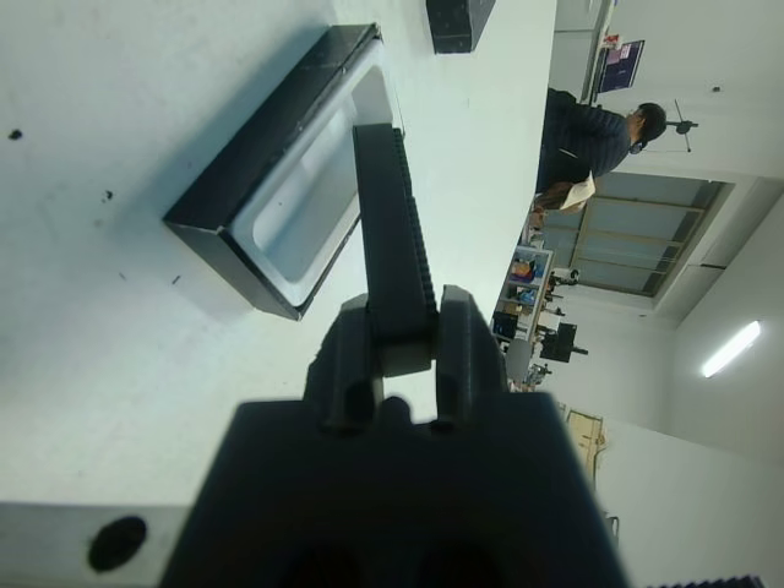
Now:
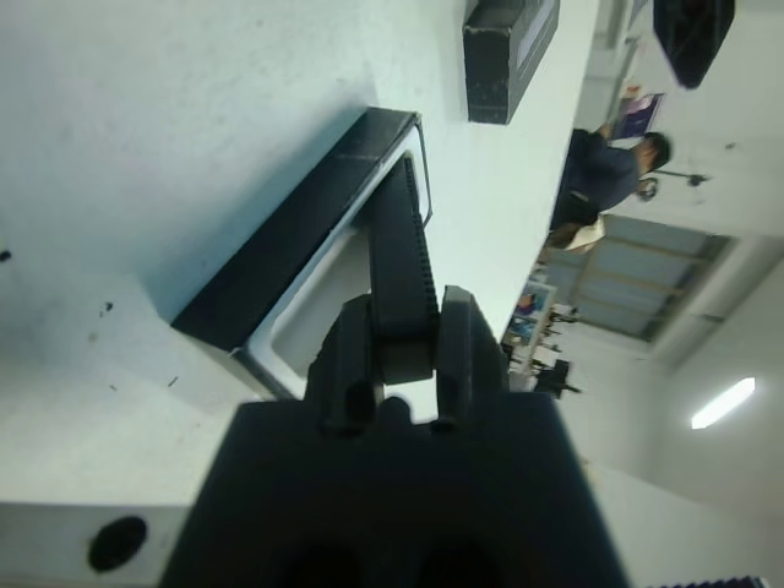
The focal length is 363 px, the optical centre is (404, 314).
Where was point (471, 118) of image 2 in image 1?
[436, 50]
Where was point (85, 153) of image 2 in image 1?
[75, 47]
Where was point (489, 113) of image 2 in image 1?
[454, 42]
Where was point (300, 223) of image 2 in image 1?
[274, 125]
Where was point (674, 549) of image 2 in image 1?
[692, 495]
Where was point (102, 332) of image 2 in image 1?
[105, 219]
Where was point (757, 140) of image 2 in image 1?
[743, 79]
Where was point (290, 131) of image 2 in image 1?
[256, 42]
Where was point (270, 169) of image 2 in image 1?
[240, 78]
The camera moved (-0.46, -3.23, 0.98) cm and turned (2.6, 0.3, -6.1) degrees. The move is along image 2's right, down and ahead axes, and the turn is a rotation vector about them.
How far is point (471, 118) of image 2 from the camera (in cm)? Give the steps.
Same point in image 1: (436, 50)
Lens distortion: small
Without the rotation = (436, 50) rotated by (-2.6, -0.3, 6.1) degrees = (459, 79)
Shift in y = 79 - 118 = -39 px
Pixels from centre = 79 - 314 = -235 px
Depth = (focal length * move down - pixels from centre * move ahead) / shift = (363 * (-3.23) - (-235) * 0.98) / (-39) = (-1172.49 - (-230.3)) / (-39) = -942.19 / (-39) = 24.2 cm
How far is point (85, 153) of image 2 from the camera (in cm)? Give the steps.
Same point in image 1: (75, 47)
Lens distortion: too large to triangulate
Estimated depth ~ 7.0 cm
